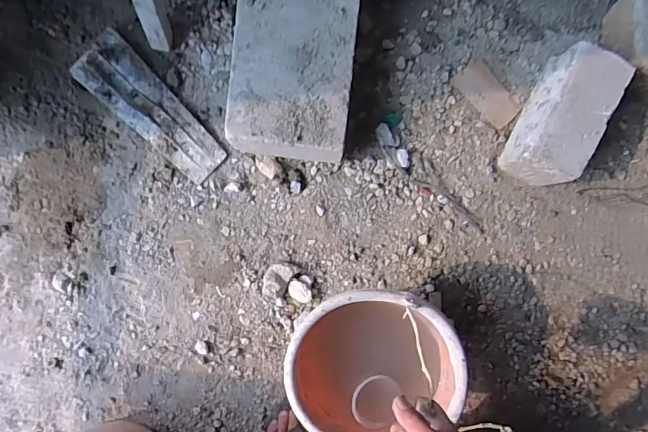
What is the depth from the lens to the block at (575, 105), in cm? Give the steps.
Opposite edges: (601, 46), (531, 186)
Physical size parallel to the image plane ≈ 28.2 cm
Size in pixels = √((601 − 531)² + (186 − 46)²) = 157 px
Focal length ≈ 430 px
Distance = focal length × physical size / size in pixels = 430 × 28.2 / 157 = 77.2 cm
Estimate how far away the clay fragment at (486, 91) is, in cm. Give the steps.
Opposite edges: (463, 68), (510, 123)
Physical size parallel to the image plane ≈ 14.0 cm
Size in pixels = √((510 − 463)² + (123 − 68)²) = 72 px
Distance = focal length × physical size / size in pixels = 430 × 14.0 / 72 = 83.6 cm
